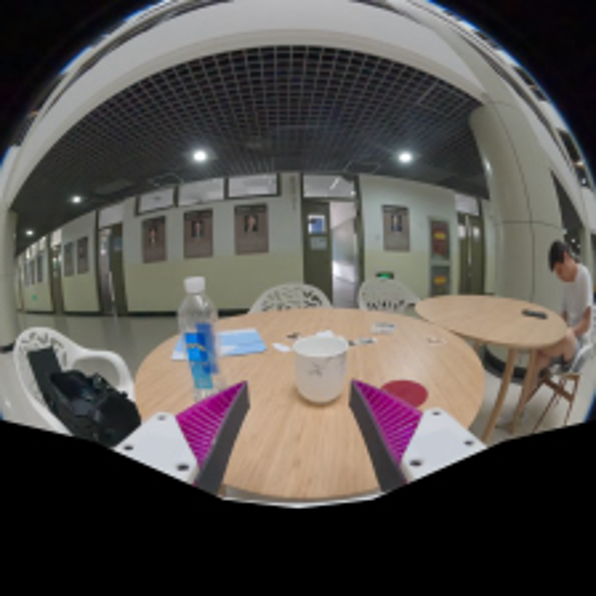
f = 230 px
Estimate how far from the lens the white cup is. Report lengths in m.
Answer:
~0.349m.
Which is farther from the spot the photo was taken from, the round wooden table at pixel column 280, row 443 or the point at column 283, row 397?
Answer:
The point at column 283, row 397.
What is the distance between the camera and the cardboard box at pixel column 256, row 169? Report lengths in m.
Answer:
I can't find the cardboard box in this picture.
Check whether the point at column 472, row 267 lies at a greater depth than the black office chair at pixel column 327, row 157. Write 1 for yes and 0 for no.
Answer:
This image doesn't seem to have a black office chair in it.
